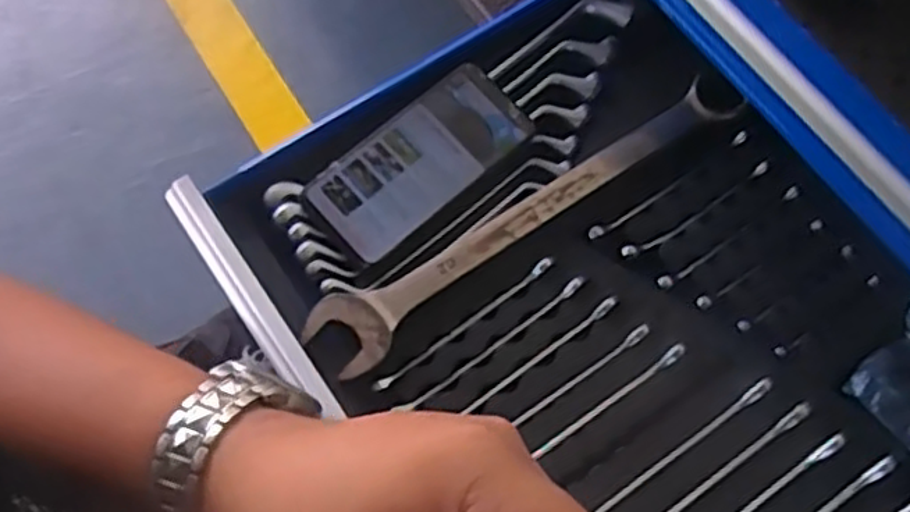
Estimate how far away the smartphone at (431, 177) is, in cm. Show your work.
Edge pixels: (332, 234), (504, 93)
Real size across the line of sight ~ 15.7 cm
Apparent size = sqrt((504 - 332)**2 + (234 - 93)**2) = 222 px
Focal length ~ 830 px
Depth = focal length * real size / apparent size = 830 * 15.7 / 222 = 58.7 cm
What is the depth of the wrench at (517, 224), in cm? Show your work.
Edge pixels: (337, 378), (741, 96)
Real size across the line of sight ~ 34.1 cm
Apparent size = sqrt((741 - 337)**2 + (378 - 96)**2) = 493 px
Depth = focal length * real size / apparent size = 830 * 34.1 / 493 = 57.4 cm
